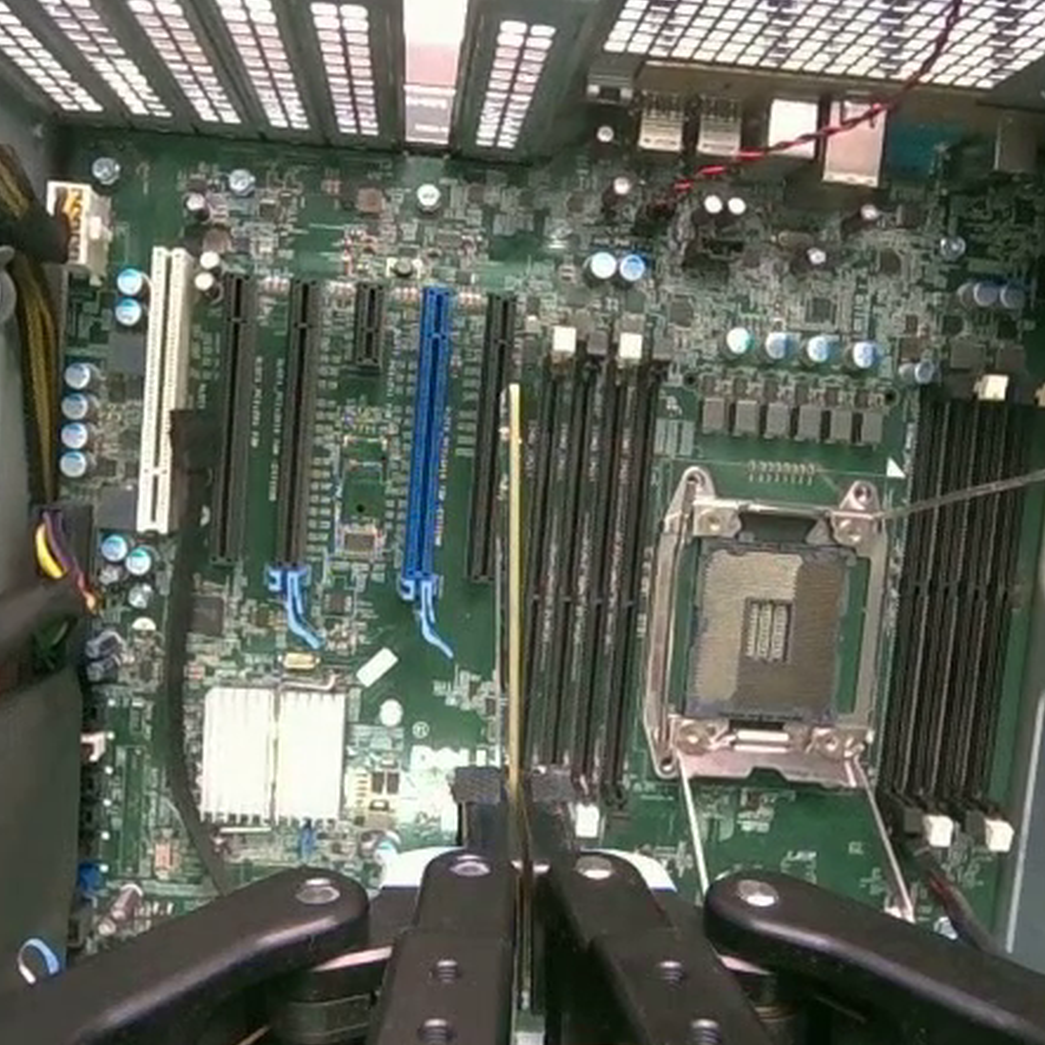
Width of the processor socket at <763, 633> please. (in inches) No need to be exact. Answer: 3 inches.
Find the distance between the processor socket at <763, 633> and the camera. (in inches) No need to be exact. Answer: 12 inches.
